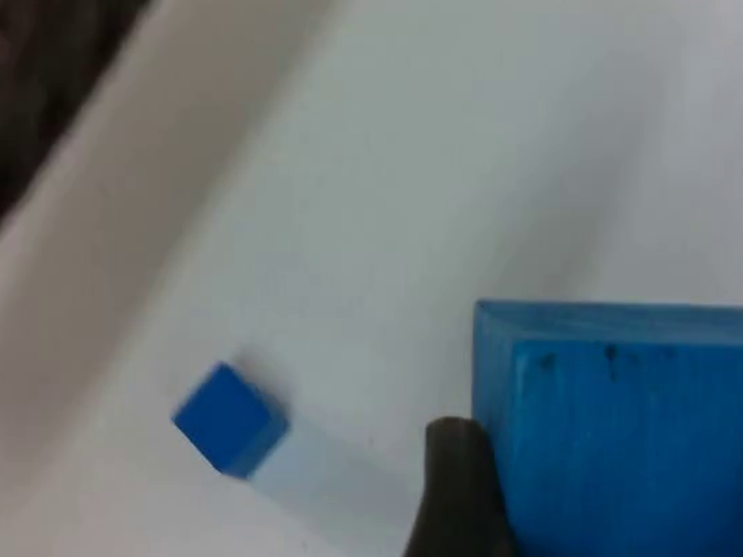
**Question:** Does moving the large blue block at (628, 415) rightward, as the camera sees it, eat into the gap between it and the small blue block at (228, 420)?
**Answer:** no

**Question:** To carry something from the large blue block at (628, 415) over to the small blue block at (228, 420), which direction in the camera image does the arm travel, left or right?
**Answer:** left

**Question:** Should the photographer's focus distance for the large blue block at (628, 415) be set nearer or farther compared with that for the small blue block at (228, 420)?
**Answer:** nearer

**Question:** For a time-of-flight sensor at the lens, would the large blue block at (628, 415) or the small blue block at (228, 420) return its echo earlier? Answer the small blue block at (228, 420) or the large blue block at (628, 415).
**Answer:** the large blue block

